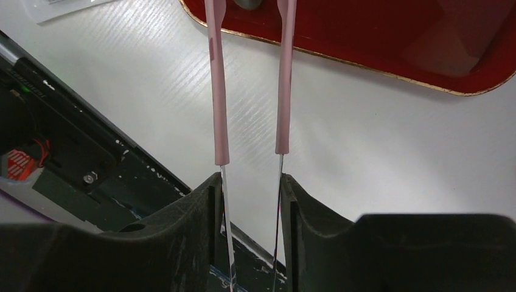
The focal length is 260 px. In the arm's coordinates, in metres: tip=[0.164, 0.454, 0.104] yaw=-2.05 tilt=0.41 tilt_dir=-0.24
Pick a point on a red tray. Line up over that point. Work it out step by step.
Red tray: at (435, 42)
Spot straight below the gripper: (267, 118)
Gap right in the picture: about 0.123 m
Gap up in the picture: about 0.063 m
Picture right, in the arm's axes = (cos(yaw), sin(yaw)) = (cos(-2.05), sin(-2.05)) = (-0.461, -0.887)
Picture up, in the arm's axes = (-sin(yaw), cos(yaw)) = (0.887, -0.461)
Move = gap right * picture right + gap up * picture up = 0.123 * (-0.461, -0.887) + 0.063 * (0.887, -0.461) = (-0.001, -0.138) m
Target = tip + move = (0.164, 0.454) + (-0.001, -0.138) = (0.163, 0.316) m
Length of the move = sqrt((-0.001)^2 + (-0.138)^2) = 0.138 m
Lined up before the move (within 0.02 m)? 0.138 >= 0.02, so no
